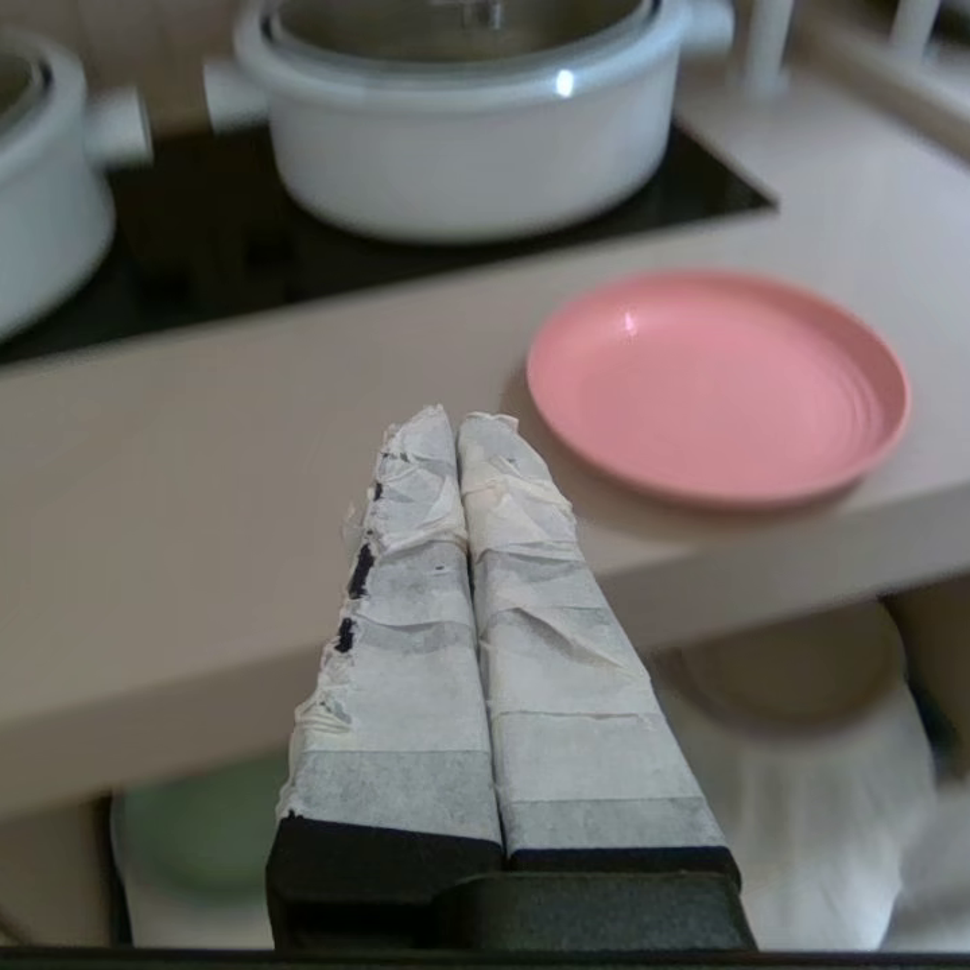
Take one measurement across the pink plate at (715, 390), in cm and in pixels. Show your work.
Physical span ≈ 19.7 cm
Edges: (531, 390), (908, 390)
Span in the image = 908 - 531 = 377 px
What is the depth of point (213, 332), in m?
0.596
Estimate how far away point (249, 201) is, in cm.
71.1
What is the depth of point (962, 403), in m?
0.486
